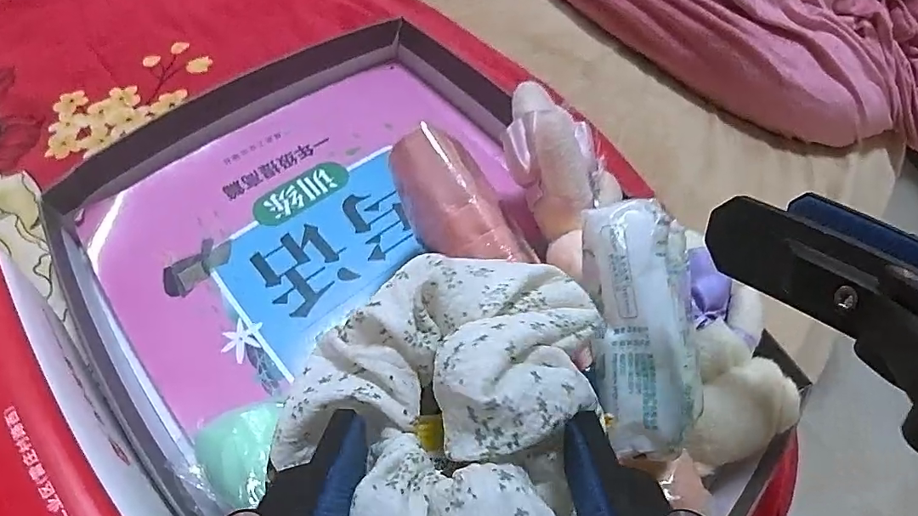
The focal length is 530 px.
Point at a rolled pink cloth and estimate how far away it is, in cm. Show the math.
Location: (455, 190)
Opposite edges: (417, 231), (490, 185)
Apparent span = sqrt((490 - 417)**2 + (231 - 185)**2) = 86 px
Physical span ~ 2.8 cm
Distance from the camera = focal length * physical span / apparent span = 530 * 2.8 / 86 = 17.3 cm
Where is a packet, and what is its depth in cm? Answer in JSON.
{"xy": [642, 318], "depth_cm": 13.8}
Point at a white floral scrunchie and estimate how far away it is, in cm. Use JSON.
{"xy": [455, 445], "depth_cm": 11.0}
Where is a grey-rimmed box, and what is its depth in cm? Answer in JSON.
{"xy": [242, 80], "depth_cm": 23.4}
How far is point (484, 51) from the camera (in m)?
0.315
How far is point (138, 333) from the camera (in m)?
0.188
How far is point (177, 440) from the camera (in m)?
0.174
